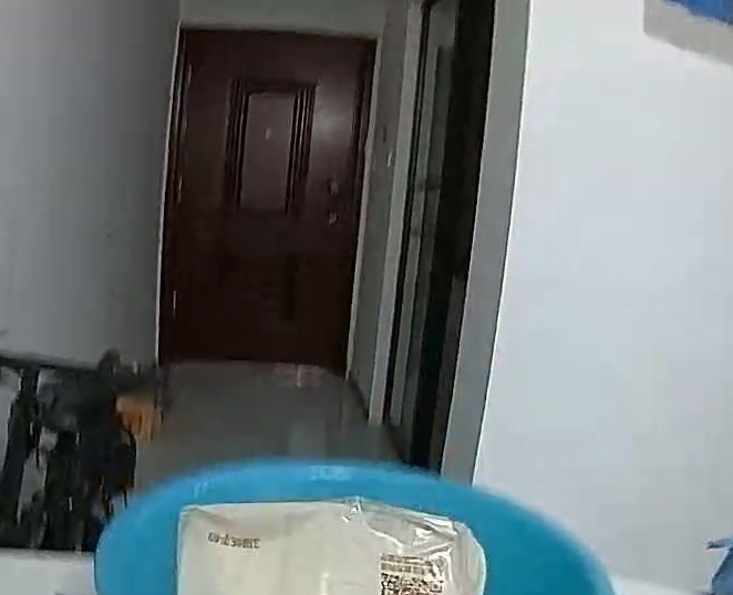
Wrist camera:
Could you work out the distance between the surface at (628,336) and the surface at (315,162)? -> about 9.4ft
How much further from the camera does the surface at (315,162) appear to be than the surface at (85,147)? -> about 6.2ft
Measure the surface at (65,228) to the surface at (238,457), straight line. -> about 4.1ft
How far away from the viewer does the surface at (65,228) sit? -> about 7.2ft
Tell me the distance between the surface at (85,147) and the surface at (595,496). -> about 6.9ft
